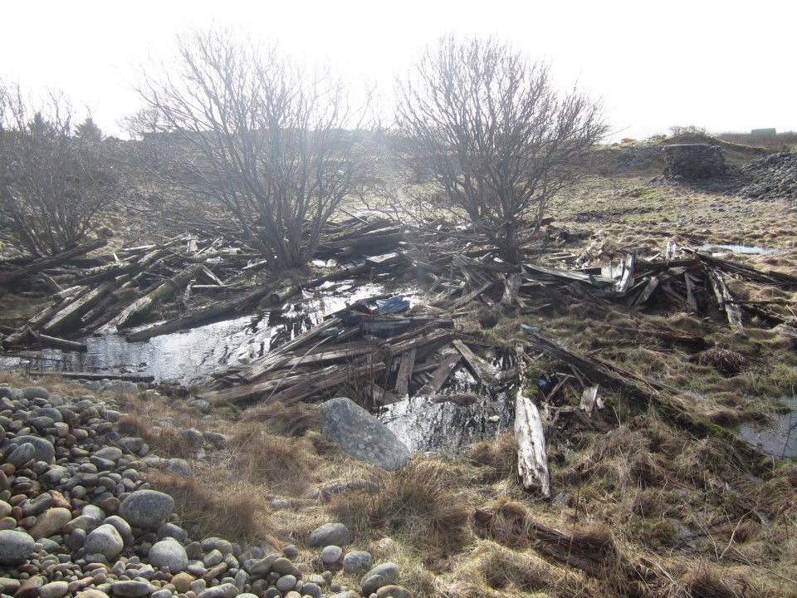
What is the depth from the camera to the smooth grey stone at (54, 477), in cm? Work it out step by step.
Edge pixels: (42, 484), (65, 467)
Physical size across the view ~ 20.0 cm
Size in the image = sqrt((65 - 42)**2 + (484 - 467)**2) = 29 px
Focal length ~ 490 px
Distance from the camera = focal length * physical size / size in the image = 490 * 20.0 / 29 = 337.9 cm
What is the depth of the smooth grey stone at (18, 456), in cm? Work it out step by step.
Edge pixels: (9, 463), (32, 444)
Physical size across the view ~ 21.1 cm
Size in the image = sqrt((32 - 9)**2 + (463 - 444)**2) = 30 px
Distance from the camera = focal length * physical size / size in the image = 490 * 21.1 / 30 = 344.6 cm
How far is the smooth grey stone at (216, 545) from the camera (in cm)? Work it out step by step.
Edge pixels: (200, 542), (233, 548)
Physical size across the view ~ 21.9 cm
Size in the image = sqrt((233 - 200)**2 + (548 - 542)**2) = 34 px
Distance from the camera = focal length * physical size / size in the image = 490 * 21.9 / 34 = 315.6 cm
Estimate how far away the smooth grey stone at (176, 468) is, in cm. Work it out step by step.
Edge pixels: (165, 463), (191, 470)
Physical size across the view ~ 22.6 cm
Size in the image = sqrt((191 - 165)**2 + (470 - 463)**2) = 27 px
Distance from the camera = focal length * physical size / size in the image = 490 * 22.6 / 27 = 410.1 cm
